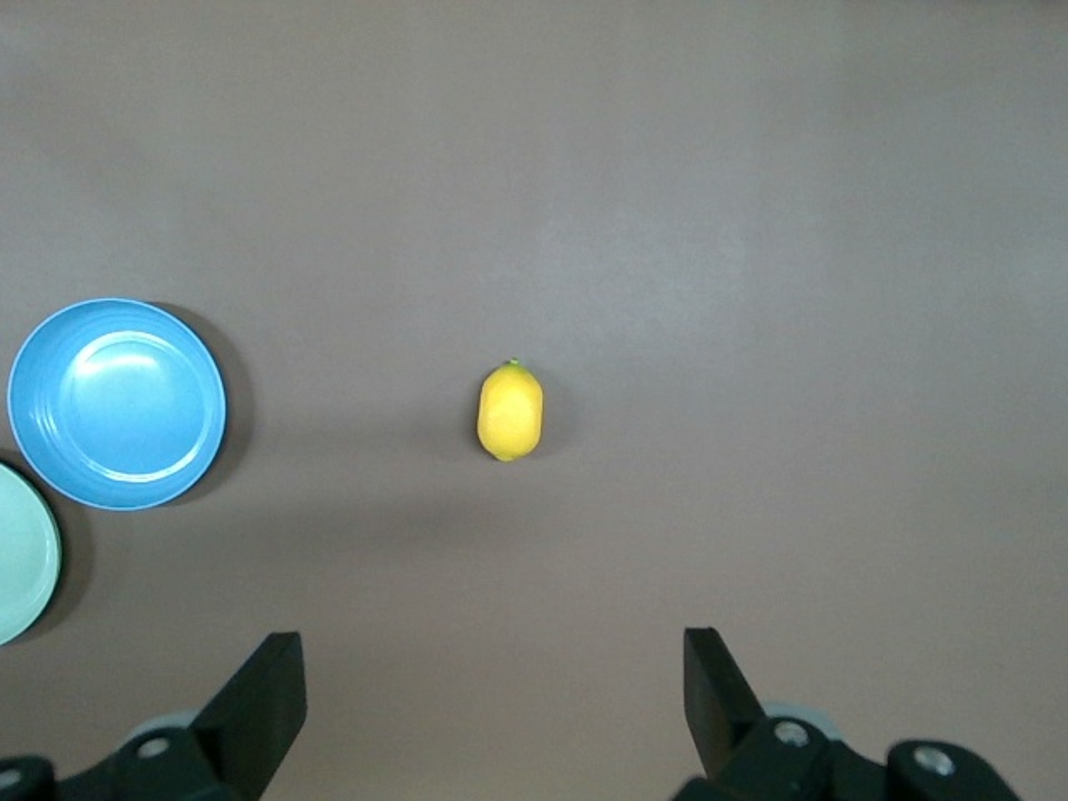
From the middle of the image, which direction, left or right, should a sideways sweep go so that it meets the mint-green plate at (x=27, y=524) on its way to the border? left
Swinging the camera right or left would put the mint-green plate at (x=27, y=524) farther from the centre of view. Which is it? right
